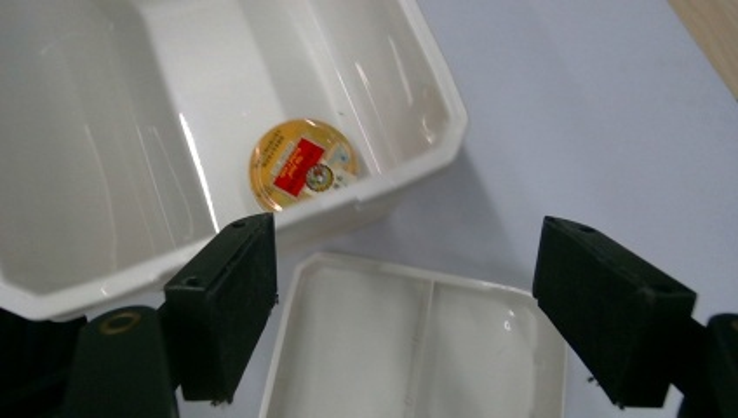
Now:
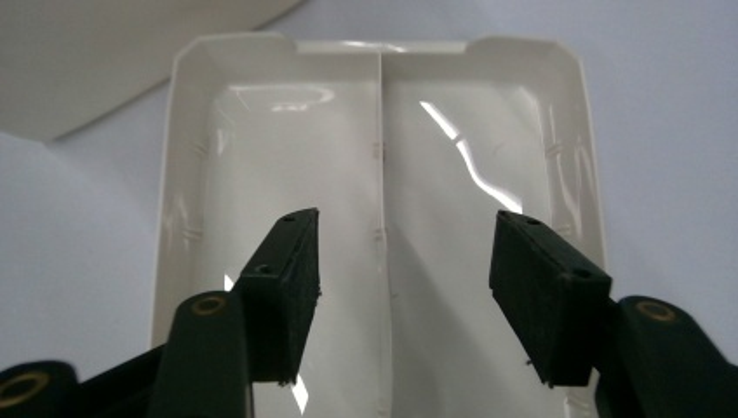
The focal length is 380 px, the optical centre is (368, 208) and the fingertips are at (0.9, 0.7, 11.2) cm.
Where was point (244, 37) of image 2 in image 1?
[346, 258]
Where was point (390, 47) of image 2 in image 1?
[440, 277]
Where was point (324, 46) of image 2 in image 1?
[397, 269]
